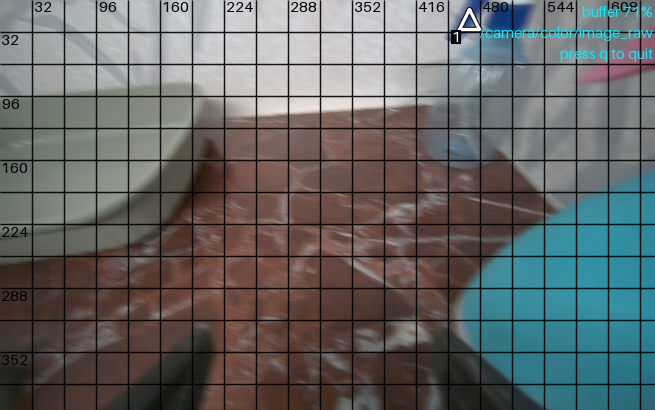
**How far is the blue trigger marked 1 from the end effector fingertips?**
~24.6 centimeters

